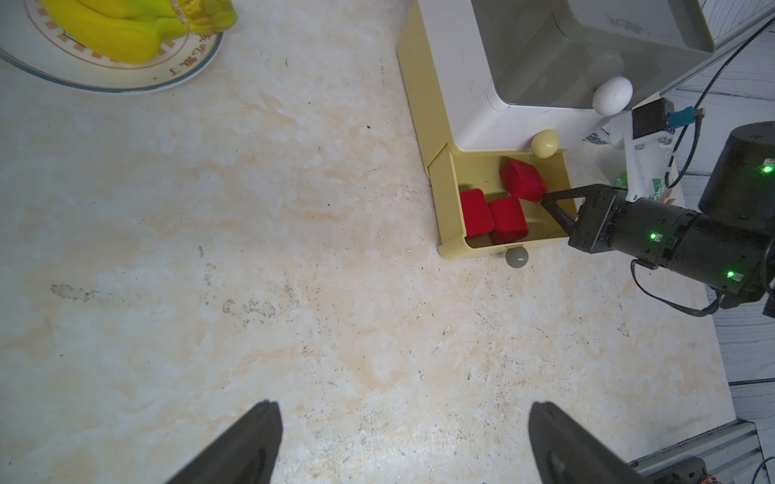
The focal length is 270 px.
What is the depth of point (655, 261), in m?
0.262
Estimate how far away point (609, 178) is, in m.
0.513
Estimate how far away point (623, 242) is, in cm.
27.9
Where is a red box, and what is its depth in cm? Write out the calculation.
Pixel: (520, 177)
Edge pixels: (517, 198), (529, 164)
Apparent span = sqrt((529 - 517)^2 + (198 - 164)^2) = 36 px
True span ≈ 4.7 cm
Depth = focal length * true span / apparent span = 270 * 4.7 / 36 = 35.2 cm
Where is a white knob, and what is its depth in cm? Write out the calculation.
Pixel: (612, 96)
Edge pixels: (601, 84), (624, 107)
Apparent span = sqrt((624 - 601)^2 + (107 - 84)^2) = 33 px
True span ≈ 2.9 cm
Depth = focal length * true span / apparent span = 270 * 2.9 / 33 = 23.7 cm
